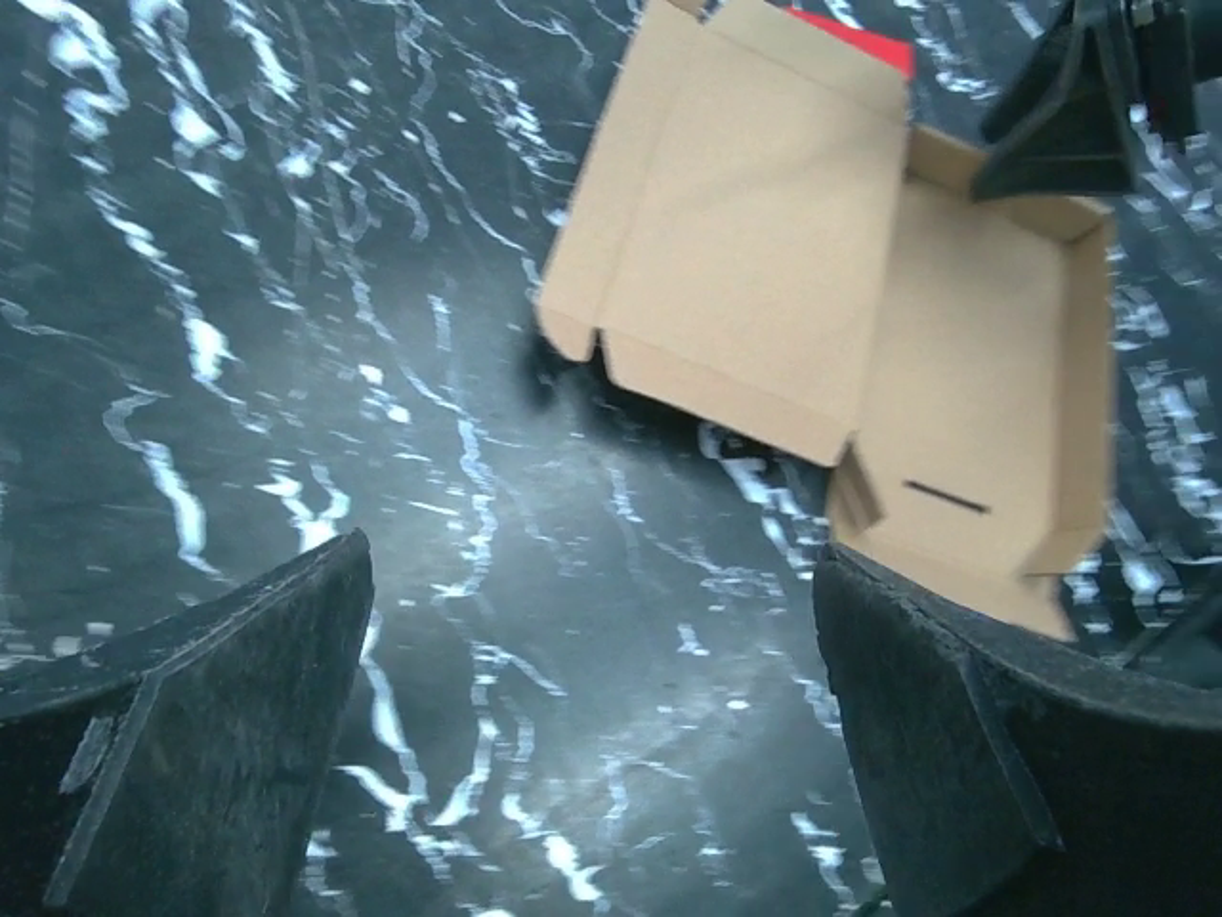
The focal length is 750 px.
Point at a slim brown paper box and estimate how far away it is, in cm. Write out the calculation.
Position in the image: (778, 256)
Opposite edges: (588, 157), (1108, 433)
Size in the image = √((1108 − 588)² + (433 − 157)²) = 589 px
True size ≈ 31.0 cm
Distance = focal length × true size ÷ size in the image = 750 × 31.0 ÷ 589 = 39.5 cm
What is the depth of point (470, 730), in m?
0.30
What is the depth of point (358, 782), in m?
0.28
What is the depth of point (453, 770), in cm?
29.4
